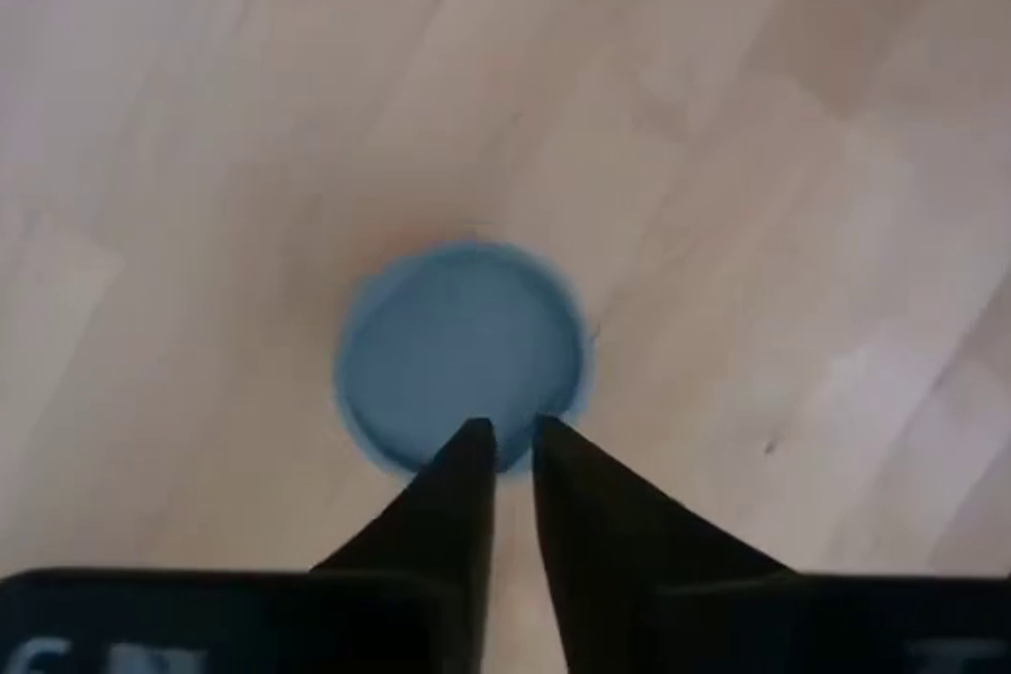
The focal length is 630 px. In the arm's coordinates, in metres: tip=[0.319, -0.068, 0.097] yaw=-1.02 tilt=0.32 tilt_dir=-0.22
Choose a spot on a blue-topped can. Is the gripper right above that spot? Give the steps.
Blue-topped can: at (465, 357)
Spot straight below the gripper: (449, 385)
Gap right in the image ≈ 0.004 m
Gap up in the image ≈ 0.007 m
Image right, in the arm's axes = (cos(yaw), sin(yaw)) = (cos(-1.02), sin(-1.02)) = (0.523, -0.852)
Image up, in the arm's axes = (-sin(yaw), cos(yaw)) = (0.852, 0.523)
Move = gap right · image right + gap up · image up = 0.004 · (0.523, -0.852) + 0.007 · (0.852, 0.523) = (0.008, 0.000) m
Target = tip + move = (0.319, -0.068) + (0.008, 0.000) = (0.327, -0.068) m
Length of the move = √(0.008² + 0.000²) = 0.008 m
Lined up (within 0.02 m)? 0.008 < 0.02, so yes
